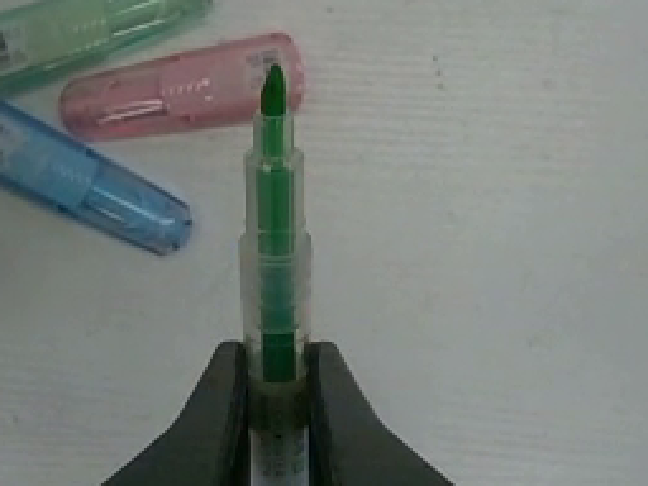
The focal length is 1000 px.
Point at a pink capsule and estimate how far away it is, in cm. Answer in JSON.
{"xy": [178, 87], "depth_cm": 34.2}
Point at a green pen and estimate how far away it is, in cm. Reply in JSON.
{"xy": [274, 208], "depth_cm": 12.8}
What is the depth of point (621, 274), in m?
0.353
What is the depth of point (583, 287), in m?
0.352
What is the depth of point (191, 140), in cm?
35.3
